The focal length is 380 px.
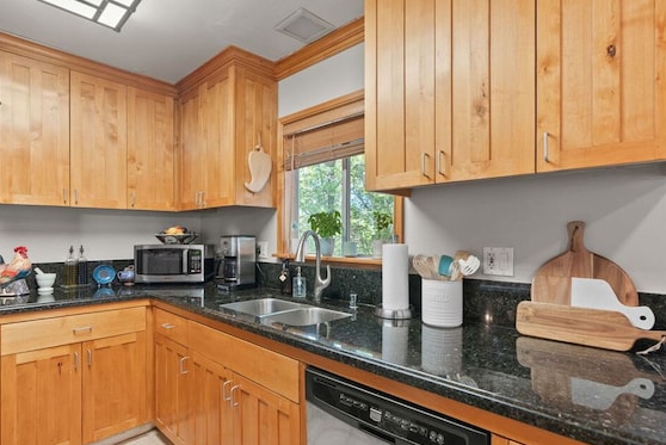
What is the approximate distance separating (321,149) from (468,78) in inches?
45.5

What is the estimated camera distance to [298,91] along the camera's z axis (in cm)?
244

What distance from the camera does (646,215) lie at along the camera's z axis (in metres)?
1.20

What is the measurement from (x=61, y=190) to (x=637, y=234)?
9.70 ft

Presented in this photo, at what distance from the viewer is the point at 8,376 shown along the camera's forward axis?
1848mm

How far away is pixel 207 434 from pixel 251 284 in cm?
96

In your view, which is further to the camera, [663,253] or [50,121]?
[50,121]

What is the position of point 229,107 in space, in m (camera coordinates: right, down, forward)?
(-0.65, -0.72, 2.40)

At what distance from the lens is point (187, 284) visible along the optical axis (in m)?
2.71

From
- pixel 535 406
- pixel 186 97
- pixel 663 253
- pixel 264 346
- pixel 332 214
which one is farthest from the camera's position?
pixel 186 97

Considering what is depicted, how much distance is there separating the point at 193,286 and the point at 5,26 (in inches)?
71.0

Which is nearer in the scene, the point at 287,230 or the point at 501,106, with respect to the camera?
the point at 501,106

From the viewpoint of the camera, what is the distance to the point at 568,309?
4.15 ft

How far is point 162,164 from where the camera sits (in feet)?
9.41

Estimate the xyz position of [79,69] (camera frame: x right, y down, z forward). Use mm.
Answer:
(-1646, -988, 2468)

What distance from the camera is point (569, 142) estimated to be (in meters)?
1.09

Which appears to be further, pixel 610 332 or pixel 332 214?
pixel 332 214

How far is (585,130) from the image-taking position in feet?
3.49

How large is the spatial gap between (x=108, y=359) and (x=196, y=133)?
1.58 meters

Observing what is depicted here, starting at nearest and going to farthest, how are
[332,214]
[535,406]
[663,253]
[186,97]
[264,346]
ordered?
[535,406]
[663,253]
[264,346]
[332,214]
[186,97]

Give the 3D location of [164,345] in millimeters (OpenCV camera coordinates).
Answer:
(-992, 723, 2184)

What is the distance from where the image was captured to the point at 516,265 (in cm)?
146

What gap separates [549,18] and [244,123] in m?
1.77
